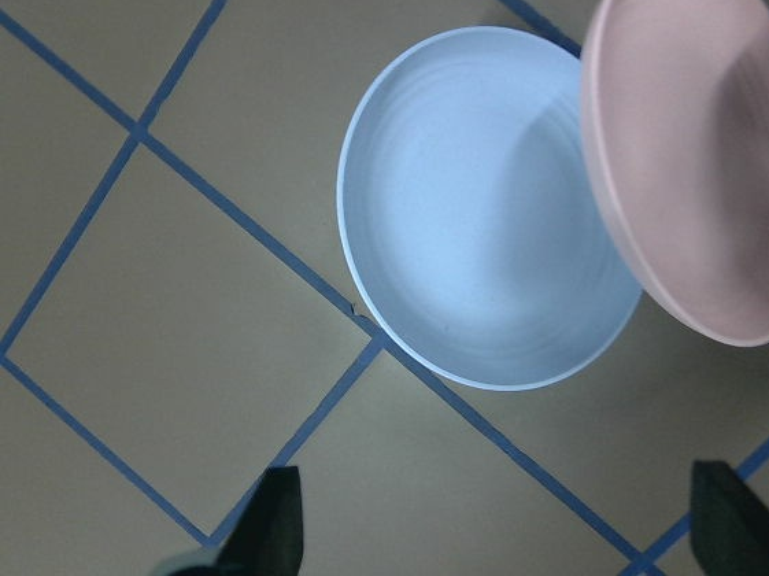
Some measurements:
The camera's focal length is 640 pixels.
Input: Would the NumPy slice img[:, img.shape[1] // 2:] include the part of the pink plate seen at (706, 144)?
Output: Yes
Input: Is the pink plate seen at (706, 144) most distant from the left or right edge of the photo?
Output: Left
